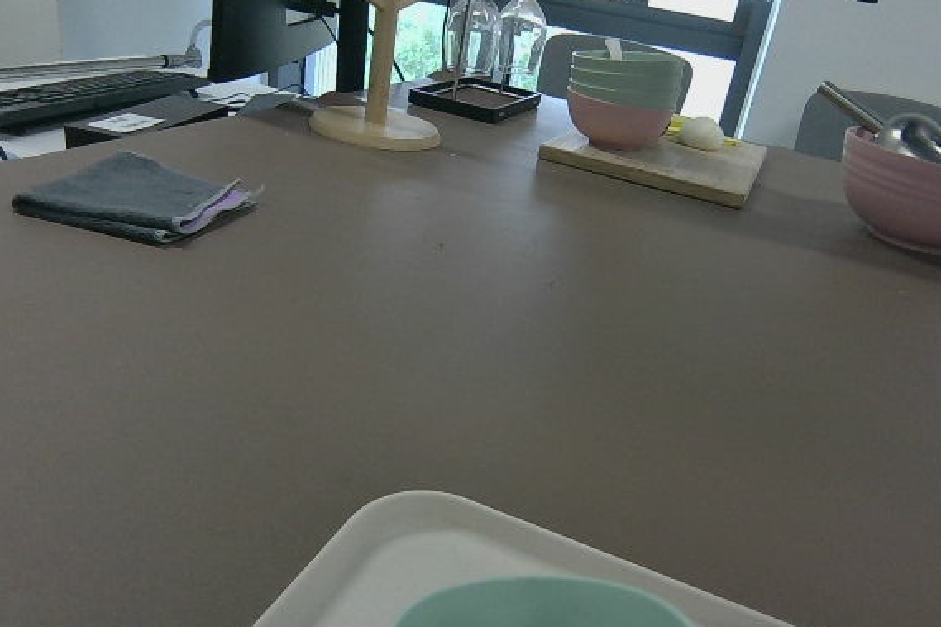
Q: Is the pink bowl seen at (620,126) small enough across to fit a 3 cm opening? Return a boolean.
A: False
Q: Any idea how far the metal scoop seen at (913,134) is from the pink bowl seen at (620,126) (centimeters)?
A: Around 30.0 cm.
